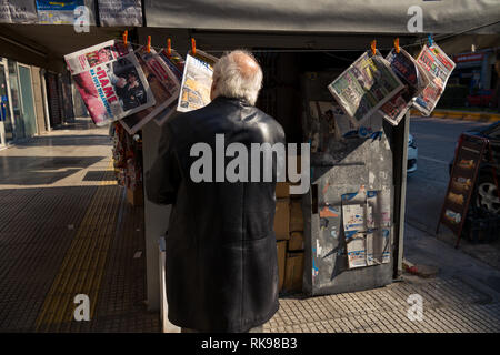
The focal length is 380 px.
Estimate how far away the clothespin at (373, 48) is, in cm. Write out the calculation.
Opposite edges: (373, 39), (375, 55)
Physical span ~ 11.7 cm
Apparent span = sqrt((375 - 373)**2 + (55 - 39)**2) = 16 px
Distance from the camera = focal length * physical span / apparent span = 380 * 11.7 / 16 = 277.9 cm
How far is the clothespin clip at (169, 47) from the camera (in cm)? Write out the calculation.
Opposite edges: (169, 37), (168, 55)
Physical span ~ 12.2 cm
Apparent span = sqrt((169 - 168)**2 + (55 - 37)**2) = 18 px
Distance from the camera = focal length * physical span / apparent span = 380 * 12.2 / 18 = 257.6 cm
